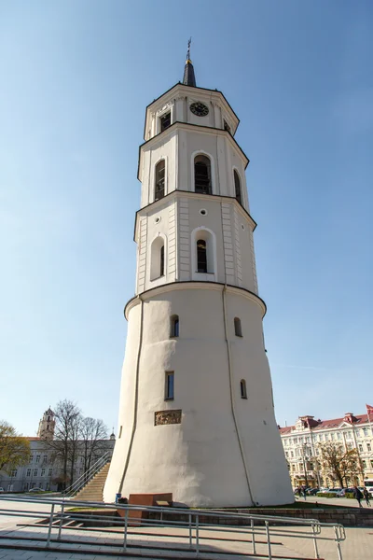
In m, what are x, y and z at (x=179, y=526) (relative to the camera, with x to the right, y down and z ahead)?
(-0.15, 5.29, 8.61)

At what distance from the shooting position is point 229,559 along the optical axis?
7.92 metres

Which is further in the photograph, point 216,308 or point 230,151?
point 230,151

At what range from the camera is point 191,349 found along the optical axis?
53.1 feet

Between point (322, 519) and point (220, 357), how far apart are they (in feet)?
20.9

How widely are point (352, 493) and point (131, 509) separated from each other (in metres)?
37.7

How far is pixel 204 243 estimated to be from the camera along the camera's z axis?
20.2 meters

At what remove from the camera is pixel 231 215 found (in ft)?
67.8

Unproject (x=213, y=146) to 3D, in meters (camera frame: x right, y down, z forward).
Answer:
(1.52, -7.64, 22.91)

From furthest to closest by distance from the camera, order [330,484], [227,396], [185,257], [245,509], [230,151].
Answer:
[330,484] → [230,151] → [185,257] → [227,396] → [245,509]

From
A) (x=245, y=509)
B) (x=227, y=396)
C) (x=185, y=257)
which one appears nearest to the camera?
(x=245, y=509)

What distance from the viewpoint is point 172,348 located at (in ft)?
53.7

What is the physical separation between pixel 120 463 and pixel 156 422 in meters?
2.08

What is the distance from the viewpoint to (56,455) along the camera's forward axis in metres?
52.5

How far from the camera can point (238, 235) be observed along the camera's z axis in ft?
67.2

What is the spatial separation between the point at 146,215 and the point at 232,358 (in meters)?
9.37

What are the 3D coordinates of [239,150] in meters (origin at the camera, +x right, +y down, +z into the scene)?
(3.22, -7.89, 24.52)

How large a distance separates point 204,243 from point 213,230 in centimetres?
79

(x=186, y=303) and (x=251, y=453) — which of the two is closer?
(x=251, y=453)

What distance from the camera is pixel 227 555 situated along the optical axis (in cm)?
836

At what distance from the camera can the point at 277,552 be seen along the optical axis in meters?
9.19

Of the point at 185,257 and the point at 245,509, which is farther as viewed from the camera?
the point at 185,257

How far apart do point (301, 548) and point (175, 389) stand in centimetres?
682
